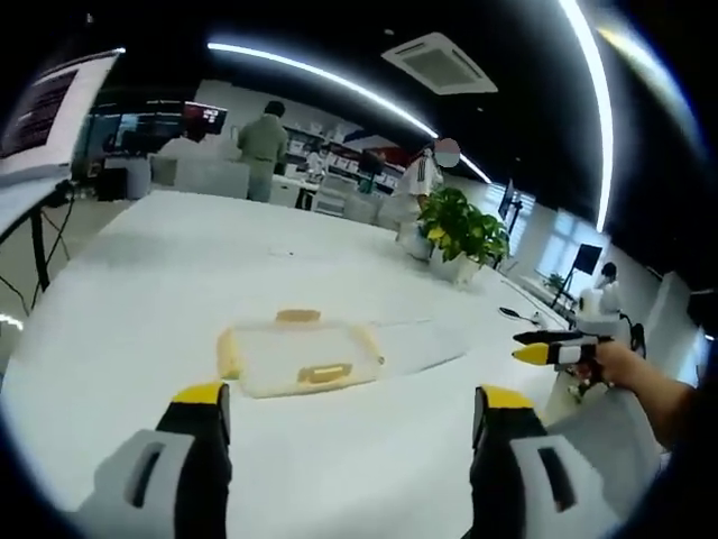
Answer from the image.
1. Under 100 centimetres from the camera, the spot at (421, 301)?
yes
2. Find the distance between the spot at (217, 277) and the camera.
35.0 centimetres
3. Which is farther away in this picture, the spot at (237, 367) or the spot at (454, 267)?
the spot at (454, 267)
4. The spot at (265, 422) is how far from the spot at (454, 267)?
78.0 centimetres
